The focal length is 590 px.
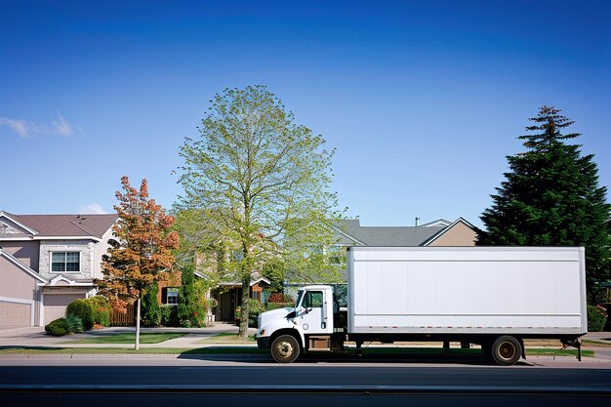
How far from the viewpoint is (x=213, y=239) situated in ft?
97.6

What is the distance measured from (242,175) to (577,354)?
17.3 metres

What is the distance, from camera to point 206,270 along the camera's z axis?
30844 mm

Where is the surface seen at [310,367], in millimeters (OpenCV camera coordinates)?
(174, 5325, 19172)

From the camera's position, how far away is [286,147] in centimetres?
3033

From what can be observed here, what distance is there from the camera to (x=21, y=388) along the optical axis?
1355 centimetres

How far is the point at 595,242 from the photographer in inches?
1362

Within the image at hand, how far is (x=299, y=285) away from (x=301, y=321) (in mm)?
1424

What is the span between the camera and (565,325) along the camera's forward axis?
20031 millimetres

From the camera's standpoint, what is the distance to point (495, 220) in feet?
119

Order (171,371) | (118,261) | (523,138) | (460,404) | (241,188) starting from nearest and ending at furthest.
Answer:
(460,404)
(171,371)
(118,261)
(241,188)
(523,138)

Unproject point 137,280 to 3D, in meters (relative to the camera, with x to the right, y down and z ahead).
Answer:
(-7.31, 3.35, 25.62)

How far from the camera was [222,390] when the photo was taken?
13438mm

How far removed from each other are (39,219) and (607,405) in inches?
1810

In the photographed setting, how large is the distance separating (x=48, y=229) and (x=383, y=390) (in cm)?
3871

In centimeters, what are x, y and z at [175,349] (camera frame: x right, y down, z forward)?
(-548, 616, 2483)

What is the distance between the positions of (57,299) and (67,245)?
4191 mm

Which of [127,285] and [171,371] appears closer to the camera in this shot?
[171,371]

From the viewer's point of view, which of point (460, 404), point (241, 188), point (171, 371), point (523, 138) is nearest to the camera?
point (460, 404)

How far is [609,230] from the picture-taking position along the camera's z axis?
37938 millimetres

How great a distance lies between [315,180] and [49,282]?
23.4 meters

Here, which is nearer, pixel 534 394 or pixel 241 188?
pixel 534 394

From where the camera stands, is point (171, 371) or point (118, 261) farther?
point (118, 261)
